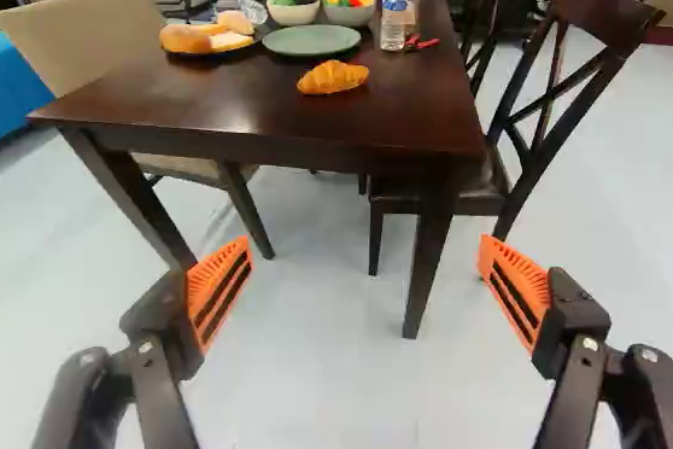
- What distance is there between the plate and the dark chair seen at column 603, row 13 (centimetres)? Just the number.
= 64.2
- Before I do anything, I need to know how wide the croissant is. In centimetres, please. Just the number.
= 6.2
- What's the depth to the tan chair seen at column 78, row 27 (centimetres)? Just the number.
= 76.4
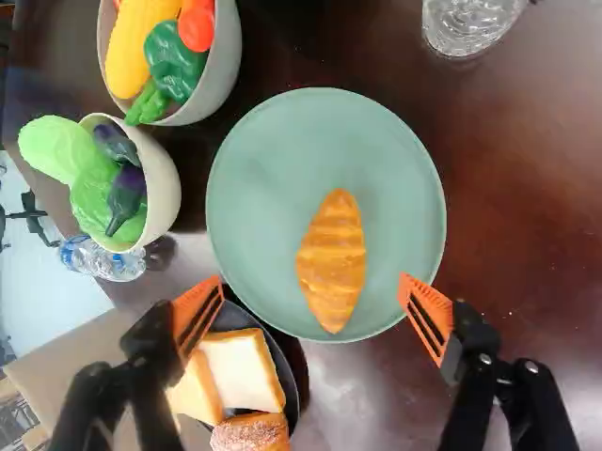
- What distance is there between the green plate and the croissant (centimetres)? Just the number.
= 12.3
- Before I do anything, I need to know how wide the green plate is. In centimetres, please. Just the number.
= 24.9
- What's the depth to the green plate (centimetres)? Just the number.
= 24.2
